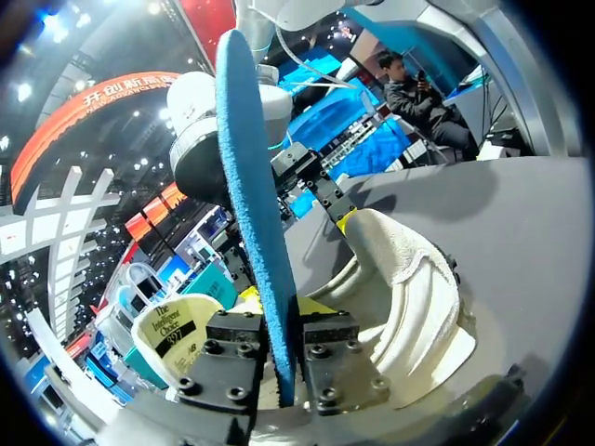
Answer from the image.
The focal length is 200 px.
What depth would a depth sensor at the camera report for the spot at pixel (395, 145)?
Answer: 2.14 m
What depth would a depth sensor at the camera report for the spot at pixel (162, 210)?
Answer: 6.11 m
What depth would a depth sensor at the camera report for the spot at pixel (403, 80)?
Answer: 1.01 m
